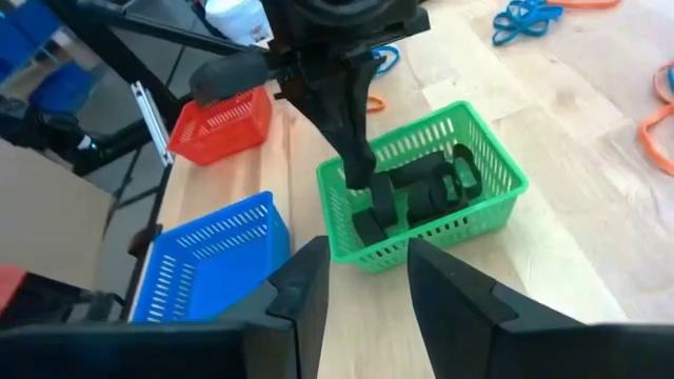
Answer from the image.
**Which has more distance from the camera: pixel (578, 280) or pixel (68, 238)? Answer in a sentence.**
Between pixel (68, 238) and pixel (578, 280), the object deeper in the scene is pixel (68, 238).

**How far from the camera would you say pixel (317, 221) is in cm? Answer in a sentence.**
Looking through the camera, pixel (317, 221) is about 36.9 centimeters away.

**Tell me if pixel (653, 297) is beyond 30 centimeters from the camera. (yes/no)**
No.

